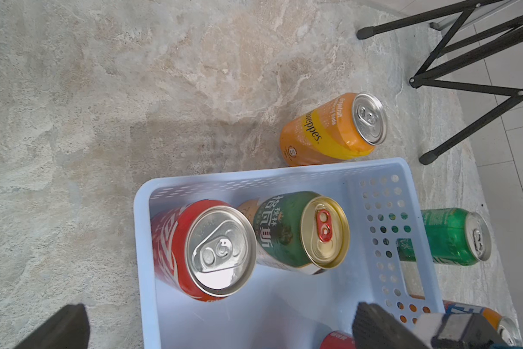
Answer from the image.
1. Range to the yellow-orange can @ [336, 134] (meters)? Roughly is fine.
I'd estimate 0.29 meters.
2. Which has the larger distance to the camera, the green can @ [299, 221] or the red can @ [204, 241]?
The green can, I'd say.
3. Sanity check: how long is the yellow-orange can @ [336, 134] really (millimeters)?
around 117 millimeters
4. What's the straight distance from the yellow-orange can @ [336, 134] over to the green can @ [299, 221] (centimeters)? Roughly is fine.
Approximately 11 centimeters.
